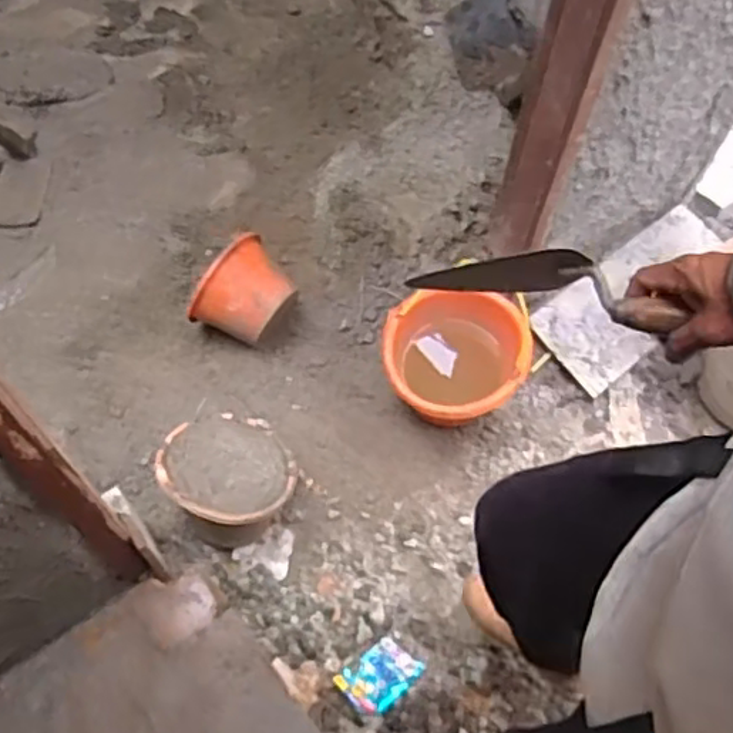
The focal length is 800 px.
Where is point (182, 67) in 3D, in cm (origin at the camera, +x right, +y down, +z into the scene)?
(-49.4, -80.2, 214.1)

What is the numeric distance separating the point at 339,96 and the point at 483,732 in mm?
1578

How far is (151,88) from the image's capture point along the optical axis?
6.894ft

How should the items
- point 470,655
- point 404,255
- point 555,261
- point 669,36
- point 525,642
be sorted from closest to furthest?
point 555,261 < point 525,642 < point 669,36 < point 470,655 < point 404,255

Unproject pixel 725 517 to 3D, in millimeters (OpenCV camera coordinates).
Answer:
(183, 77, 414)

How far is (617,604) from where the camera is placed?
1.708 feet

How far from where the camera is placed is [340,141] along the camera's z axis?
2.039 meters

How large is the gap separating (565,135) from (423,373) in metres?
0.502

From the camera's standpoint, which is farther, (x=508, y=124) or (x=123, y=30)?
(x=123, y=30)

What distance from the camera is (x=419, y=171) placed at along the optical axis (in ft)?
6.084

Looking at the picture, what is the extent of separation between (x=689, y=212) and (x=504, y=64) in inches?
21.81

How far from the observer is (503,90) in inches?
76.00

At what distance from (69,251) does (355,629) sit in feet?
3.657

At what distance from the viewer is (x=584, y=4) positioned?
104.6 cm

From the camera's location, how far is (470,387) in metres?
1.553

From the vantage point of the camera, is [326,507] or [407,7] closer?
[326,507]

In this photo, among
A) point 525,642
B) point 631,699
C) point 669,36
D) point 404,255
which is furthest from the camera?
point 404,255

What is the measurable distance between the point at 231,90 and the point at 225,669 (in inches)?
58.28

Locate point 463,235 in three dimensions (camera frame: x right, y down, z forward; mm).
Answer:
(225, -305, 1880)

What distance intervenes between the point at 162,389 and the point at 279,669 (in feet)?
2.151

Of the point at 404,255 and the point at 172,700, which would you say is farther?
the point at 404,255

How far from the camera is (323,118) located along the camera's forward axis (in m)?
2.066

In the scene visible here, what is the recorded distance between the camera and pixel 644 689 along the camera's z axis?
1.519ft
